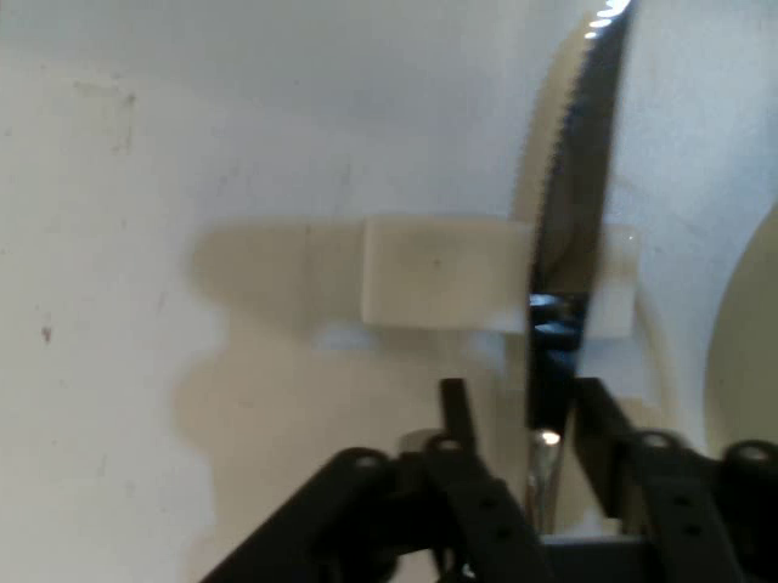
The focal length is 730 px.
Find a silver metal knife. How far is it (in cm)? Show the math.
Pixel: (563, 273)
Endpoints: (533, 258), (596, 267)
Apparent size = sqrt((596 - 533)^2 + (267 - 258)^2) = 64 px
Actual size: about 1.7 cm
Depth = focal length * actual size / apparent size = 730 * 1.7 / 64 = 19.4 cm
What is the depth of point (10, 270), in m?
0.235
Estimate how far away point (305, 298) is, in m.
0.224
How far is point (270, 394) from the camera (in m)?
0.229
